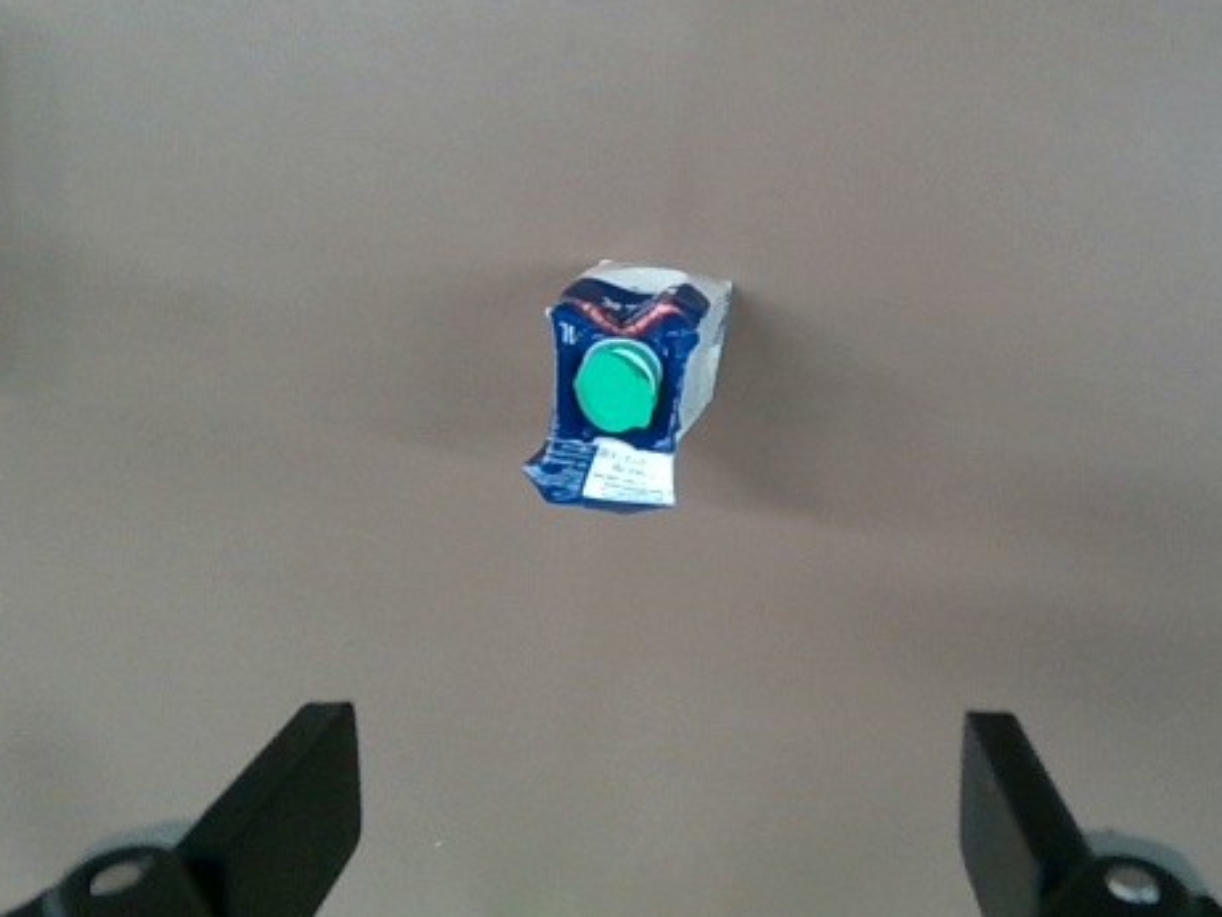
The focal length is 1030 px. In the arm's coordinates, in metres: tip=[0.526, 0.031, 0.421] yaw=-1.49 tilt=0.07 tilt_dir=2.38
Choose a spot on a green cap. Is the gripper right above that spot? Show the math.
Green cap: pixel (616, 382)
Where the gripper would land: (752, 343)
Gap right in the picture: about -0.045 m
Gap up in the picture: about 0.016 m (measured in the arm's xy plane; from this camera angle, the point appears below the landing spot)
Picture right, in the arm's axes = (cos(yaw), sin(yaw)) = (cos(-1.49), sin(-1.49)) = (0.081, -0.997)
Picture up, in the arm's axes = (-sin(yaw), cos(yaw)) = (0.997, 0.081)
Move = gap right * picture right + gap up * picture up = -0.045 * (0.081, -0.997) + 0.016 * (0.997, 0.081) = (0.012, 0.046) m
New position = tip + move = (0.526, 0.031) + (0.012, 0.046) = (0.538, 0.077) m
Distance to move = sqrt(0.012^2 + 0.046^2) = 0.048 m
Lined up (within 0.02 m)? 0.048 >= 0.02, so no
